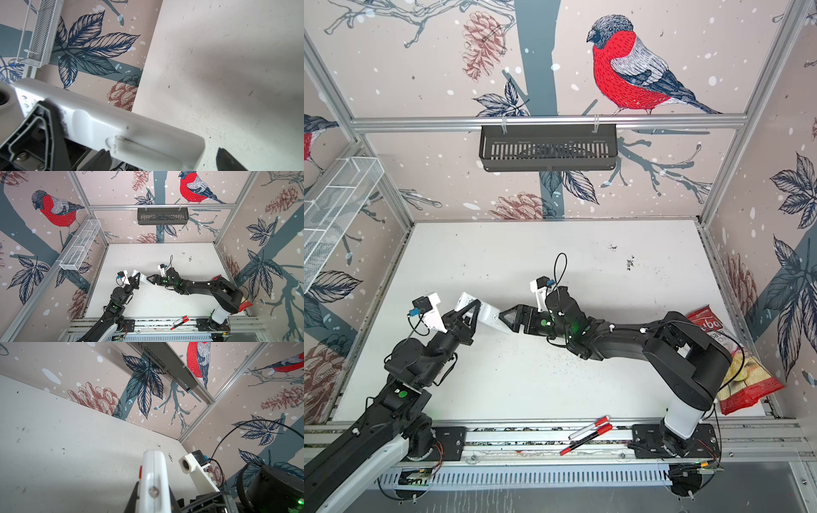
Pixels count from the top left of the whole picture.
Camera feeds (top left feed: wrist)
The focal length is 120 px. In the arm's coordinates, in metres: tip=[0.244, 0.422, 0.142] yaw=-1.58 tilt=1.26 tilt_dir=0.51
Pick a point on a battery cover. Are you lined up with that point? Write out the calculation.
Battery cover: pixel (149, 153)
Going straight down, the gripper lands at: (169, 154)
Gap right in the image ≈ -0.011 m
Gap up in the image ≈ 0.001 m
Image right, in the arm's axes = (cos(yaw), sin(yaw)) = (cos(-1.58), sin(-1.58)) = (-0.009, -1.000)
Image up, in the arm's axes = (-sin(yaw), cos(yaw)) = (1.000, -0.009)
Move = gap right × image right + gap up × image up = -0.011 × (-0.009, -1.000) + 0.001 × (1.000, -0.009) = (0.001, 0.011) m
Target = tip + move = (0.244, 0.422) + (0.001, 0.011) = (0.245, 0.433) m
Length of the move = √(0.001² + 0.011²) = 0.011 m
Lined up (within 0.02 m)? 0.011 < 0.02, so yes
